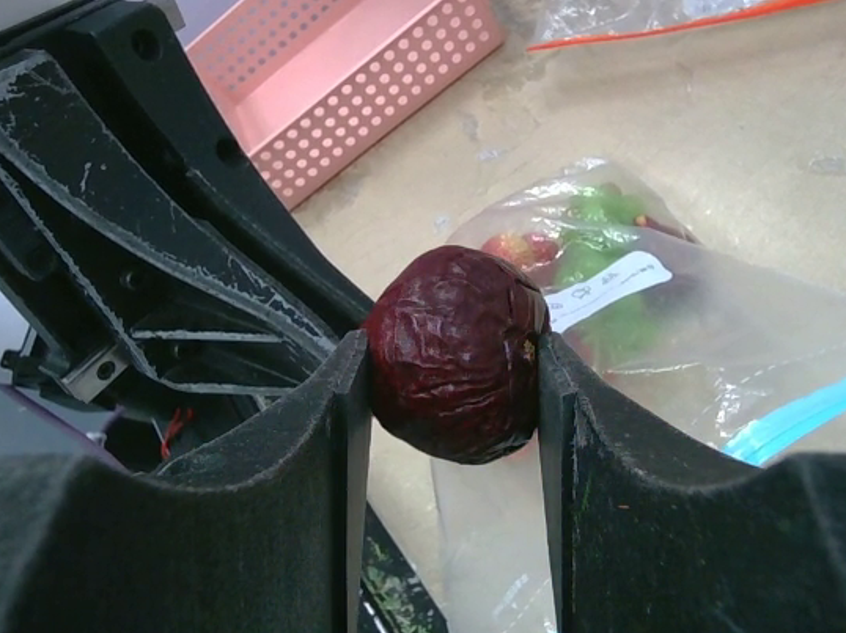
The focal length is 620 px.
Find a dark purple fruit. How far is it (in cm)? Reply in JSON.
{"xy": [456, 325], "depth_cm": 12.6}
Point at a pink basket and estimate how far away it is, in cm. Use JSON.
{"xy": [376, 14], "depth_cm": 64.6}
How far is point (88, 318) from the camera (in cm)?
18.0
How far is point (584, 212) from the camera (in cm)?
36.2
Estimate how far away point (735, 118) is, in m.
0.426
